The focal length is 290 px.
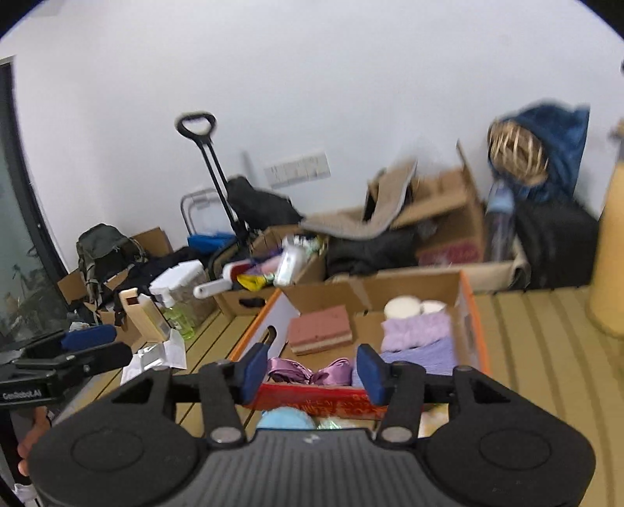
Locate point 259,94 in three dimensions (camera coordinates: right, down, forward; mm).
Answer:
(-198, -694, 901)

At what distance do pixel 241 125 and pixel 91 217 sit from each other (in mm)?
1228

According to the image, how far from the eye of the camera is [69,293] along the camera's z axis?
1.29 metres

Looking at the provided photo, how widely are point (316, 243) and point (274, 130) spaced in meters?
0.55

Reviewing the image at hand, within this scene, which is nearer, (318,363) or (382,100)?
(318,363)

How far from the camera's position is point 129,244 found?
1.37 meters

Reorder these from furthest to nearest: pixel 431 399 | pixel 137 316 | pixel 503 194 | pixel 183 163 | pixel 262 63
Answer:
pixel 183 163, pixel 262 63, pixel 137 316, pixel 503 194, pixel 431 399

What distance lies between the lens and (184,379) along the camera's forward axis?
0.281 feet

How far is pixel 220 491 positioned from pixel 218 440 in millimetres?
16

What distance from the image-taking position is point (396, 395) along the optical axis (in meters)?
0.08

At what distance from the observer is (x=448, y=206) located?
51.0 centimetres

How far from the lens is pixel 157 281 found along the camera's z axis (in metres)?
0.63

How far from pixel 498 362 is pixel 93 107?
2028mm

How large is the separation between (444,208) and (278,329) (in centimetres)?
38.6

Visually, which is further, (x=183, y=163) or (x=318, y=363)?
(x=183, y=163)

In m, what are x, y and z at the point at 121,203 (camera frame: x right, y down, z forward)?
(-1.121, -0.461, 1.385)

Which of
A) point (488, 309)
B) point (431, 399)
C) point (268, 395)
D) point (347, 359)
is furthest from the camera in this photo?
point (488, 309)

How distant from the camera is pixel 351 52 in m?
0.73

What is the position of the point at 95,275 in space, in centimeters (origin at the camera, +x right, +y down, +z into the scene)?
(-111.9, -3.5, 118.6)

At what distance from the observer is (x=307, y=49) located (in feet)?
2.50

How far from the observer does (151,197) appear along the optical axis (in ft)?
4.27

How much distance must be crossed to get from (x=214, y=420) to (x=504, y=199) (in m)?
0.68
